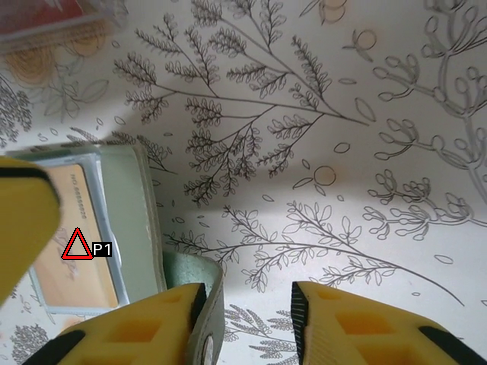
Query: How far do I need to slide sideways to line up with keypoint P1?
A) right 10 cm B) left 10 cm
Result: B
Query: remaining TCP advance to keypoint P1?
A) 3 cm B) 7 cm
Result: B
